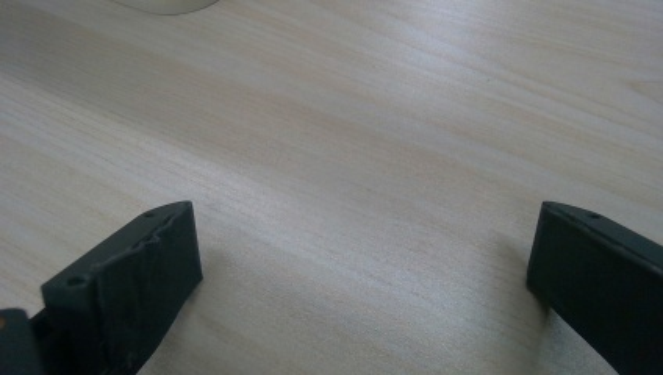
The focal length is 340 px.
- 3D distance between the surface at 462,136 and the surface at 544,192: 34 mm
- the tabletop seen at 352,157 observed depth: 121 mm
- the surface at 416,246 distance from lens: 106 mm
- distance from camera to the surface at 99,153: 121 mm
- closer to viewer the surface at 60,63 vs the surface at 544,192: the surface at 544,192
